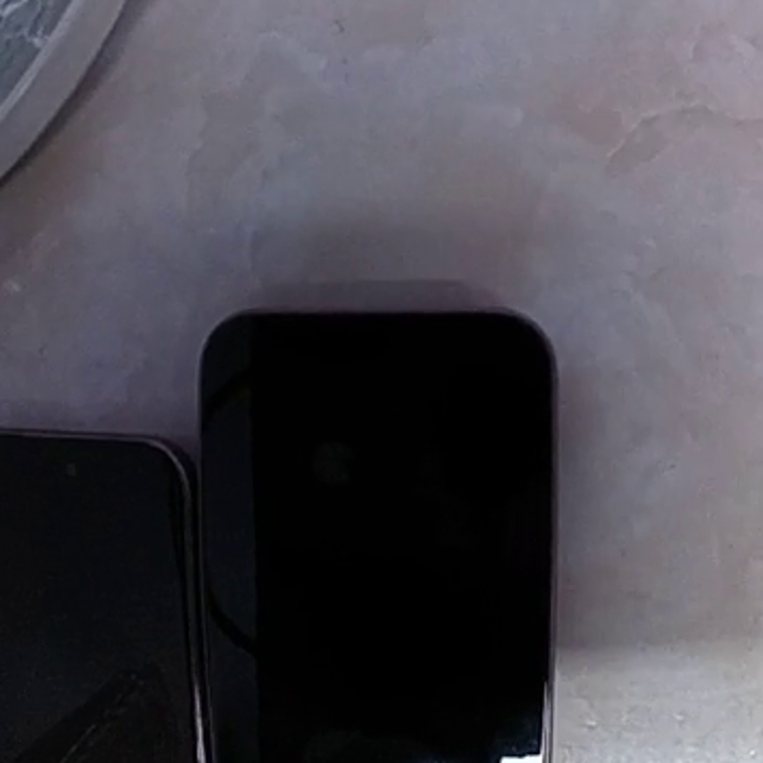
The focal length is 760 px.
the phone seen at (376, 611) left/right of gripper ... Left.
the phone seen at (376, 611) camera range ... 14.0 centimeters.
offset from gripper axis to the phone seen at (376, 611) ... 1.8 centimeters to the left; 2.2 centimeters down.
